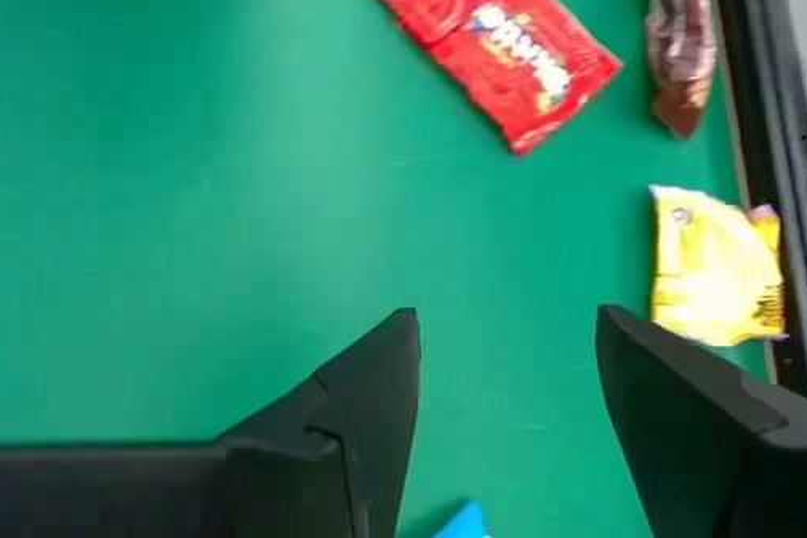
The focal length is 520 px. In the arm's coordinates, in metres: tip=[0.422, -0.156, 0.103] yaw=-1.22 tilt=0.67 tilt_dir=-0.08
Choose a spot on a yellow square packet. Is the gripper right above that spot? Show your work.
Yellow square packet: pixel (719, 266)
Spot straight below the gripper: (397, 352)
Gap right in the picture ≈ 0.151 m
Gap up in the picture ≈ 0.042 m
Picture right, in the arm's axes = (cos(yaw), sin(yaw)) = (cos(-1.22), sin(-1.22)) = (0.344, -0.939)
Picture up, in the arm's axes = (-sin(yaw), cos(yaw)) = (0.939, 0.344)
Move = gap right × picture right + gap up × picture up = 0.151 × (0.344, -0.939) + 0.042 × (0.939, 0.344) = (0.091, -0.127) m
Goal = tip + move = (0.422, -0.156) + (0.091, -0.127) = (0.513, -0.283) m
Distance to move = √(0.091² + (-0.127)²) = 0.156 m
Lined up (within 0.02 m)? 0.156 ≥ 0.02, so no
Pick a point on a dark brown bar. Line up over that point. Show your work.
Dark brown bar: pixel (679, 47)
Spot straight below the gripper: (397, 352)
Gap right in the picture ≈ 0.127 m
Gap up in the picture ≈ 0.145 m
Picture right, in the arm's axes = (cos(yaw), sin(yaw)) = (cos(-1.22), sin(-1.22)) = (0.344, -0.939)
Picture up, in the arm's axes = (-sin(yaw), cos(yaw)) = (0.939, 0.344)
Move = gap right × picture right + gap up × picture up = 0.127 × (0.344, -0.939) + 0.145 × (0.939, 0.344) = (0.180, -0.069) m
Goal = tip + move = (0.422, -0.156) + (0.180, -0.069) = (0.602, -0.225) m
Distance to move = √(0.180² + (-0.069)²) = 0.193 m
Already lined up (within 0.02 m)? 0.193 ≥ 0.02, so no
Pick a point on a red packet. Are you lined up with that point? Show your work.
Red packet: pixel (489, 34)
Spot straight below the gripper: (397, 352)
Gap right in the picture ≈ 0.034 m
Gap up in the picture ≈ 0.140 m
Picture right, in the arm's axes = (cos(yaw), sin(yaw)) = (cos(-1.22), sin(-1.22)) = (0.344, -0.939)
Picture up, in the arm's axes = (-sin(yaw), cos(yaw)) = (0.939, 0.344)
Move = gap right × picture right + gap up × picture up = 0.034 × (0.344, -0.939) + 0.140 × (0.939, 0.344) = (0.143, 0.016) m
Goal = tip + move = (0.422, -0.156) + (0.143, 0.016) = (0.565, -0.140) m
Distance to move = √(0.143² + 0.016²) = 0.144 m
Lined up (within 0.02 m)? 0.144 ≥ 0.02, so no
